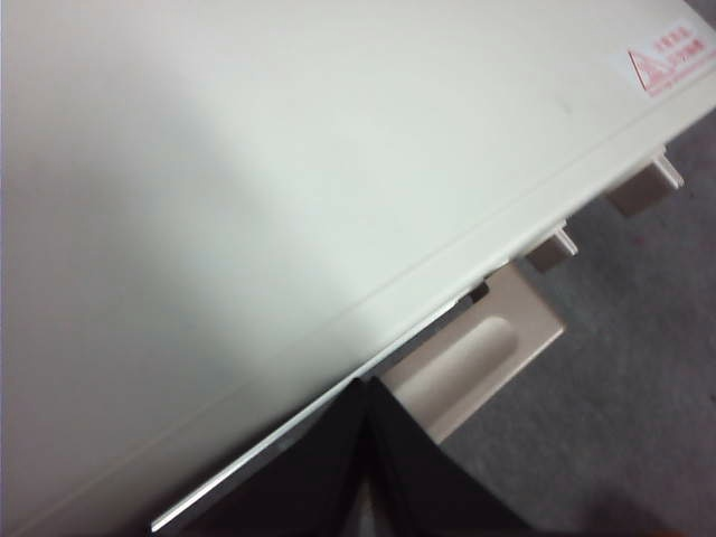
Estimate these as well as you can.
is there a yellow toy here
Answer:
No.
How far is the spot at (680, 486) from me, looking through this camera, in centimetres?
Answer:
Roughly 35.1 centimeters.
